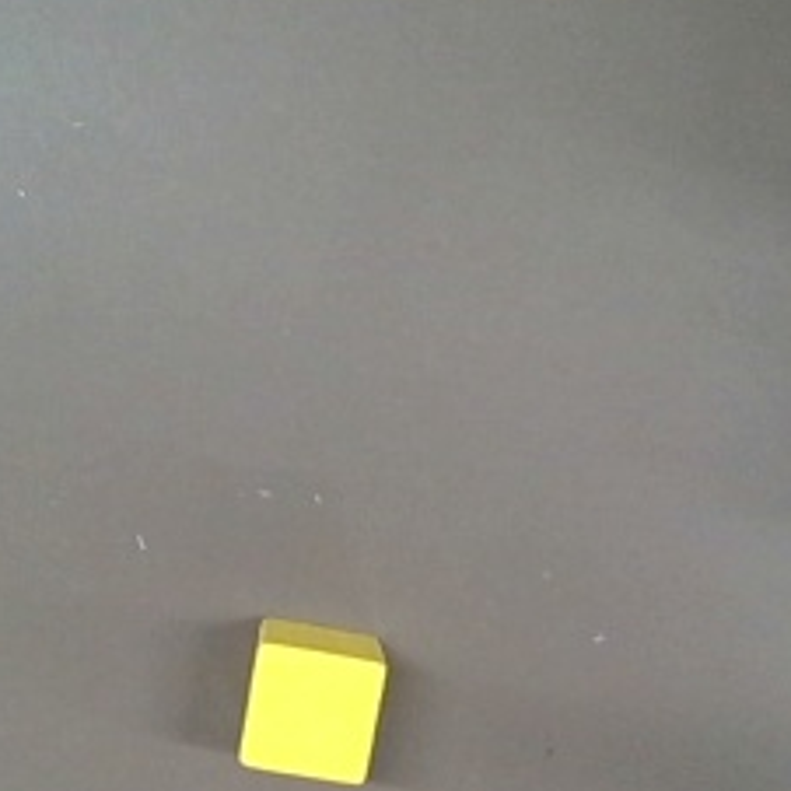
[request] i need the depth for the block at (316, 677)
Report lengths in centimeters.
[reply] 52cm.
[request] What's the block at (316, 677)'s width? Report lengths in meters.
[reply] 0.05m.
